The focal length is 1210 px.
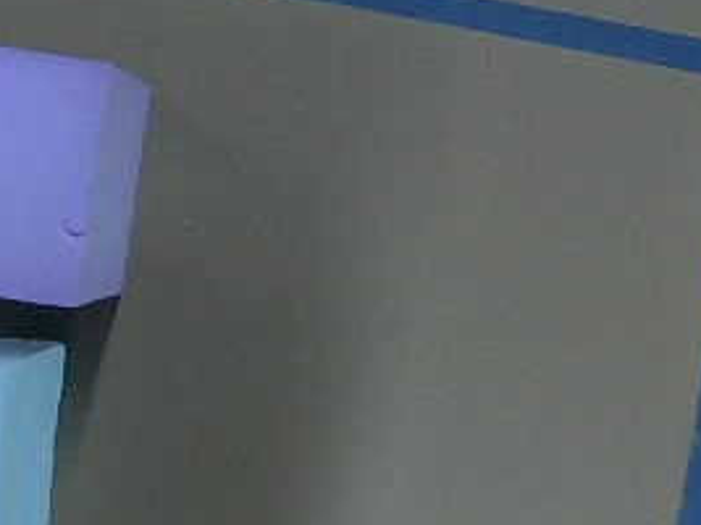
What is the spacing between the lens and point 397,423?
1.166ft

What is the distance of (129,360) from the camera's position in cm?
35.4

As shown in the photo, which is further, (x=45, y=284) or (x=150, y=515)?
(x=150, y=515)

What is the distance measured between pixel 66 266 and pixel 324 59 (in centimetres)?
10.3

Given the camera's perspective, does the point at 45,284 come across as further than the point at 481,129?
No

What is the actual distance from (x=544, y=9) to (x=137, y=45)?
0.120 metres

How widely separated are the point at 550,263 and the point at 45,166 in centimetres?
14.7

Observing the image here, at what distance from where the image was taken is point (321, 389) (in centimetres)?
35.5

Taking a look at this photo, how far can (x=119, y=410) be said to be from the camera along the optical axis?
1.164 ft

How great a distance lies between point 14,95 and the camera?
11.44 inches

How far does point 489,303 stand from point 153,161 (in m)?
0.106

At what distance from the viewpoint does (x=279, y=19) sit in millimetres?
350

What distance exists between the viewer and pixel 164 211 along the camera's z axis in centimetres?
35.2

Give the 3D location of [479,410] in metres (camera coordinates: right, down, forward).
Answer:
(0.037, 0.042, 0.355)

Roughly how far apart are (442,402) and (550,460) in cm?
3.5

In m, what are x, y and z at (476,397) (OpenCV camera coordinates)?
(0.036, 0.038, 0.355)

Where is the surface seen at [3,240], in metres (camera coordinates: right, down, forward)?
(-0.083, -0.005, 0.292)

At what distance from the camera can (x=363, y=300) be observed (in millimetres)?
354

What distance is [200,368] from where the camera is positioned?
354 mm

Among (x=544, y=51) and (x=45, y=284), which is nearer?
(x=45, y=284)

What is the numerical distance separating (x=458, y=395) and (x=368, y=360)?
2.7 centimetres
